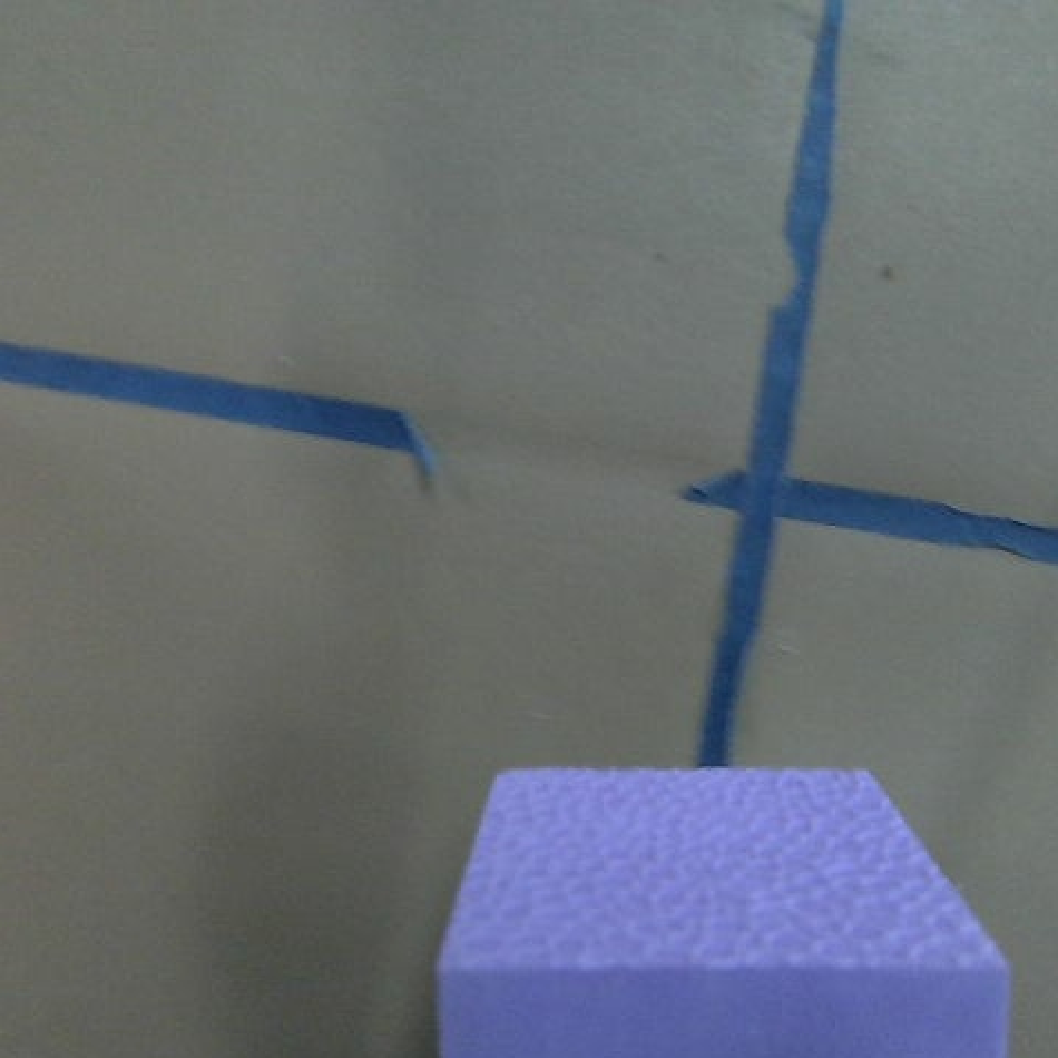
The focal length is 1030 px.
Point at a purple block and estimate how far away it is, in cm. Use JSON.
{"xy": [709, 918], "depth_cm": 10.7}
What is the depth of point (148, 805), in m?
0.267
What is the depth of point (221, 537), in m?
0.262
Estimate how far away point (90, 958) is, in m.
0.270
